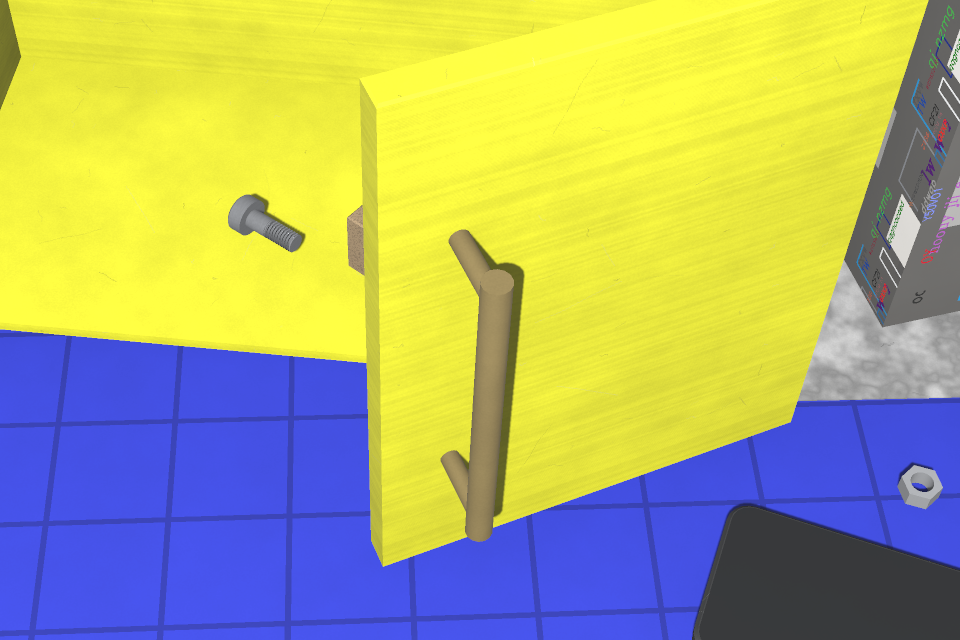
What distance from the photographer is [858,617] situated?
26.58 inches

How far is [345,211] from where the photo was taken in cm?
81.1

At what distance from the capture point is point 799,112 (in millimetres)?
567

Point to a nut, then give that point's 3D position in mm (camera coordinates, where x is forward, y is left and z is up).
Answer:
(923, 479), at (726, -199, -72)

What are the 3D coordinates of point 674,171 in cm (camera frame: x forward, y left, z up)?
(56.3, -6.8, 5.2)

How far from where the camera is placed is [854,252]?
0.797 metres

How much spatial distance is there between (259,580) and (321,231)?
19.5 cm

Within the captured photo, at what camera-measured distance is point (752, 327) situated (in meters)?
0.664

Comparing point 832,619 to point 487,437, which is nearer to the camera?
point 487,437

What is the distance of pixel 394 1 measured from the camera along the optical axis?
0.821m

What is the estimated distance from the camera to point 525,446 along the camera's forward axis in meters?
0.661

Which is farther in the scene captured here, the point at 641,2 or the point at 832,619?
the point at 641,2

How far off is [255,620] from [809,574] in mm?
235

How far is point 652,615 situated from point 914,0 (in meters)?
0.279

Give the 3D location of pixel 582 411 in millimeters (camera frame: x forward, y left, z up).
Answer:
(659, -42, -37)

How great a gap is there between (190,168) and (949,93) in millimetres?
376

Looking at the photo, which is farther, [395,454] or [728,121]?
[395,454]

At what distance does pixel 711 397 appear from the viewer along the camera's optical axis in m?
0.694
